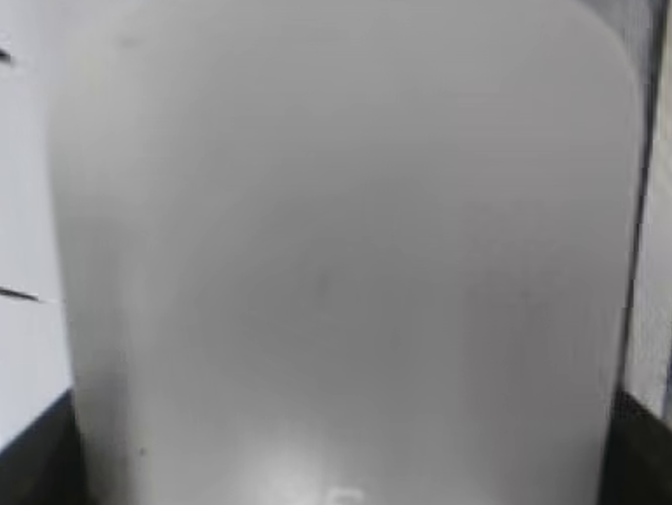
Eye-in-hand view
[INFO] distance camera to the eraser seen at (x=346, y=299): 4 inches
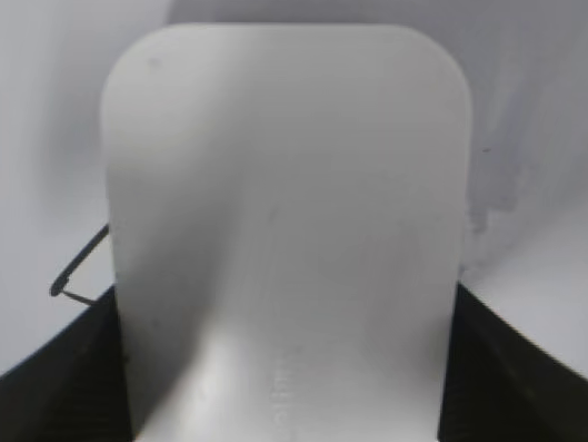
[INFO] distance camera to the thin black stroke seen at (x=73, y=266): 7 inches
